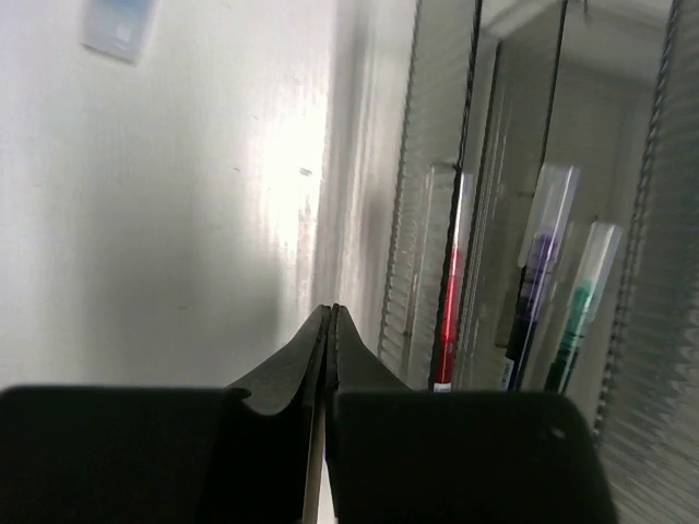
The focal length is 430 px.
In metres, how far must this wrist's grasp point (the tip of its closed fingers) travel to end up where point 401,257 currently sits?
0.091

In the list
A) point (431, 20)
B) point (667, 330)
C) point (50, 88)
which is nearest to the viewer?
point (667, 330)

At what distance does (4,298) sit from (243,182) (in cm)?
11.9

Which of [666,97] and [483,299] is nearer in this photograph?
[666,97]

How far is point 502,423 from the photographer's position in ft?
0.107

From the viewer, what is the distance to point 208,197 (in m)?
0.207

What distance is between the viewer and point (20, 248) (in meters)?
0.190

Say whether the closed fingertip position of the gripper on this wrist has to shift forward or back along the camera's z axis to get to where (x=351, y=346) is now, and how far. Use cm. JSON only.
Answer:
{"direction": "back", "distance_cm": 4.5}

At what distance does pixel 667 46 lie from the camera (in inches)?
5.34

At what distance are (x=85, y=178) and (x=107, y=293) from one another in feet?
0.176

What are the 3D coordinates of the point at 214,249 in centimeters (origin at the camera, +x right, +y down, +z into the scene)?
(-6.7, -0.9, 21.1)

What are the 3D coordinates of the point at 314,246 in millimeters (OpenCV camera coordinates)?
(-19, -12, 222)

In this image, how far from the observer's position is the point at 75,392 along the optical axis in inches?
1.36

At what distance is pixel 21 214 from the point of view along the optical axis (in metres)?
0.188

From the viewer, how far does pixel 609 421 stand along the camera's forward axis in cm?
14.3

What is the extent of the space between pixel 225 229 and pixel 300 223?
0.123 ft

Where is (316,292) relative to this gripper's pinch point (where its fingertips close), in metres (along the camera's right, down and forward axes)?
(-0.011, -0.004, 0.076)

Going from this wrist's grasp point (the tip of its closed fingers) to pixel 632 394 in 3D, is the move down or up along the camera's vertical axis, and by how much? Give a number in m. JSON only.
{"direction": "down", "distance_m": 0.024}

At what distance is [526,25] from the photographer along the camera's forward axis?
0.214 m

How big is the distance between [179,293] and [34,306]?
0.064 metres

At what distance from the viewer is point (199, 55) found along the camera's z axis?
198 millimetres

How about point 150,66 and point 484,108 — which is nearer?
point 150,66

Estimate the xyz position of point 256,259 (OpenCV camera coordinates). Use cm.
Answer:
(-4.7, -0.5, 21.6)

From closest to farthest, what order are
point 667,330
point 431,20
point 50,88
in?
point 667,330 < point 50,88 < point 431,20

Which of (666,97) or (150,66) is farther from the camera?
(150,66)

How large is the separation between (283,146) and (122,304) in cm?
10.9

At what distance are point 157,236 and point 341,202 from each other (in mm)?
91
